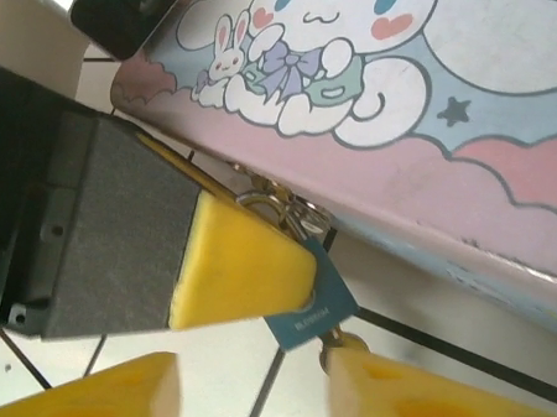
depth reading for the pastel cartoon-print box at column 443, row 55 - 0.098 metres
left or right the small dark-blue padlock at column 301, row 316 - right
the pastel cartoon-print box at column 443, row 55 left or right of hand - right
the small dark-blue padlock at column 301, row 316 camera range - 0.136 metres
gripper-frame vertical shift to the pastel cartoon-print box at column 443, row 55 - 0.054 metres up
